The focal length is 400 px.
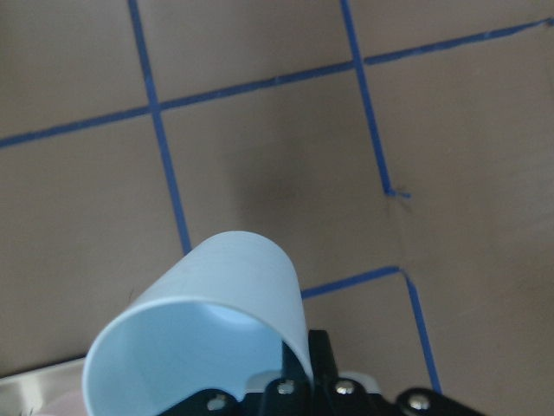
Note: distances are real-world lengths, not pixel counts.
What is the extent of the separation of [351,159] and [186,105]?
20.0 centimetres

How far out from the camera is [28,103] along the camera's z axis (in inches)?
17.27

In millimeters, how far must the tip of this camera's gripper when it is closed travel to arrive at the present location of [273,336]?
35

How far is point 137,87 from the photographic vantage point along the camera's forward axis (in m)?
0.446

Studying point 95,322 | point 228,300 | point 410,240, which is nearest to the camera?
point 228,300

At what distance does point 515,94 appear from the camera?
0.497 m

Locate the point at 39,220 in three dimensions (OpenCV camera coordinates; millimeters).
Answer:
(-265, 12, 443)

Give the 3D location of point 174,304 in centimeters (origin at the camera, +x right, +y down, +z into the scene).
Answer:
(-4.8, 4.4, 18.5)

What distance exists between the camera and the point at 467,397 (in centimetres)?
48.3

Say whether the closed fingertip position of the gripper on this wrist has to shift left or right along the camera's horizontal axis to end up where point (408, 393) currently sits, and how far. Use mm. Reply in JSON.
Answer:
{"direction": "right", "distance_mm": 23}

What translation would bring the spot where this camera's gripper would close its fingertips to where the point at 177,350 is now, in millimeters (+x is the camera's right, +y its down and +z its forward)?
(-57, 4, 15)

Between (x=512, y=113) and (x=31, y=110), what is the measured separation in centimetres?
56.3

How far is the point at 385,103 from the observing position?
18.69 inches

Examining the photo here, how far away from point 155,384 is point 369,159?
1.230 ft

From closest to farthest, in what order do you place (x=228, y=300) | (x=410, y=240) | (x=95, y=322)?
1. (x=228, y=300)
2. (x=95, y=322)
3. (x=410, y=240)

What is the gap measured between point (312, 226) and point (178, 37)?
26.8 centimetres

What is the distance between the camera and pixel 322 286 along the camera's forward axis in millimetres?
468

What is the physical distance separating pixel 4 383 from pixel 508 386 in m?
0.576

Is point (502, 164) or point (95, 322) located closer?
point (95, 322)

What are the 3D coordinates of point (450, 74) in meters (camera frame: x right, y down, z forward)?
(0.208, -0.163, 0.486)

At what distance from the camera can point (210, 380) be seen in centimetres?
17.3

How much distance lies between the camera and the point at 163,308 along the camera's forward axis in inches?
6.86

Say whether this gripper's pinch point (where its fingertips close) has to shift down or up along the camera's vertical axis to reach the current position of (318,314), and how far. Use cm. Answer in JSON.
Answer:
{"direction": "down", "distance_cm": 6.4}

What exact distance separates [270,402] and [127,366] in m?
0.066

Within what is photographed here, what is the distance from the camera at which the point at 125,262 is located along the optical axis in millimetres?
448

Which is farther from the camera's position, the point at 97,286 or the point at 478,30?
the point at 478,30

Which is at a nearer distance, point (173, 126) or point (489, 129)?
point (173, 126)
